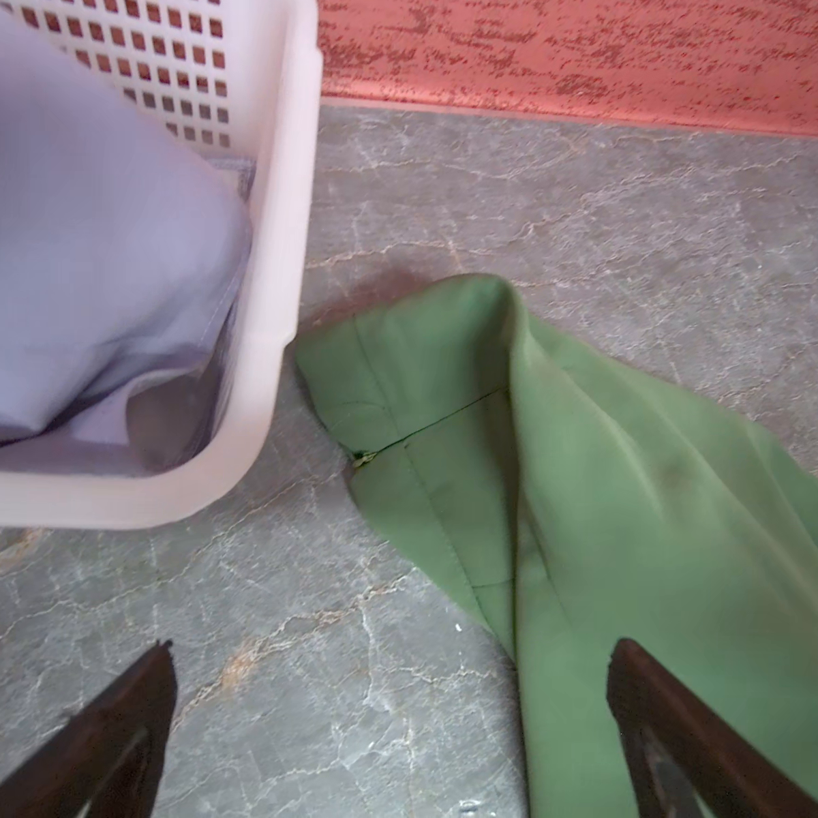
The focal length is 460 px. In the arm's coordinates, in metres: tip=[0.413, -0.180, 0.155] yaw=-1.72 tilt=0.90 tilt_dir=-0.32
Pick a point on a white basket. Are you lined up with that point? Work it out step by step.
White basket: at (245, 58)
Going straight down, the gripper lands at: (332, 641)
Gap right in the picture ≈ -0.068 m
Gap up in the picture ≈ 0.271 m
Picture right, in the arm's axes = (cos(yaw), sin(yaw)) = (cos(-1.72), sin(-1.72)) = (-0.149, -0.989)
Picture up, in the arm's axes = (-sin(yaw), cos(yaw)) = (0.989, -0.149)
Move = gap right × picture right + gap up × picture up = -0.068 × (-0.149, -0.989) + 0.271 × (0.989, -0.149) = (0.278, 0.027) m
Goal = tip + move = (0.413, -0.180) + (0.278, 0.027) = (0.691, -0.153) m
Length of the move = √(0.278² + 0.027²) = 0.279 m
Lined up (within 0.02 m)? 0.279 ≥ 0.02, so no
